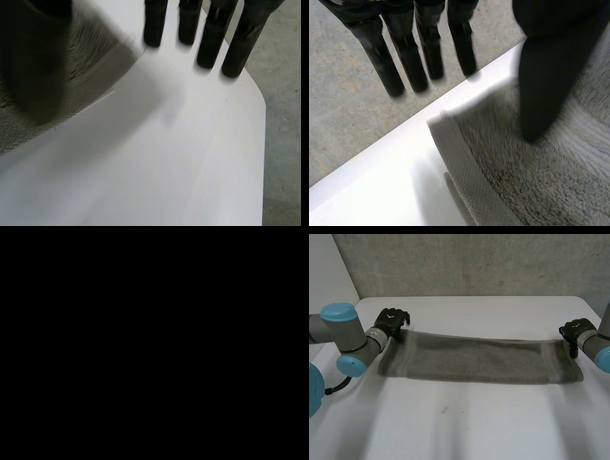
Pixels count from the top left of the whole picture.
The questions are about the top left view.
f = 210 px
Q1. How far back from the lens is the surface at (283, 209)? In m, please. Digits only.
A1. 0.717

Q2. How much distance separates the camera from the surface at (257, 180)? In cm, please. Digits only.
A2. 33.3

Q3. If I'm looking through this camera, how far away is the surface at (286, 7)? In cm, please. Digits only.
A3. 43.2

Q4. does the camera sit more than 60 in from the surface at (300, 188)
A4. no

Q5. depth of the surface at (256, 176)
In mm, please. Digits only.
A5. 337

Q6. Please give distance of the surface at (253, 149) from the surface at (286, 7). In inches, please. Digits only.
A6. 12.1

